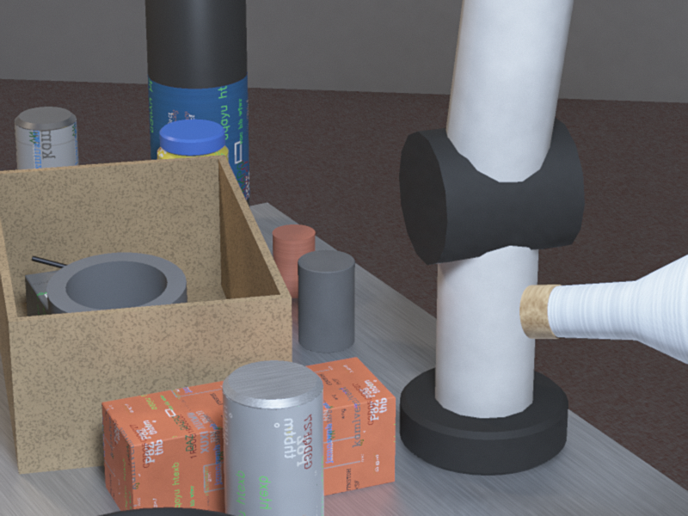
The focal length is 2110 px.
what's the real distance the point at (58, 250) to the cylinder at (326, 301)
0.25 meters

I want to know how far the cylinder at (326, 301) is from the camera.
1.68 meters

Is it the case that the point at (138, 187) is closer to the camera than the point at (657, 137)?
Yes

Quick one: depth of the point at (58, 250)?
1.77 meters

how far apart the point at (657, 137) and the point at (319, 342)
2.80 meters

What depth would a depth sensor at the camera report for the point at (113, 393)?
1.51 meters

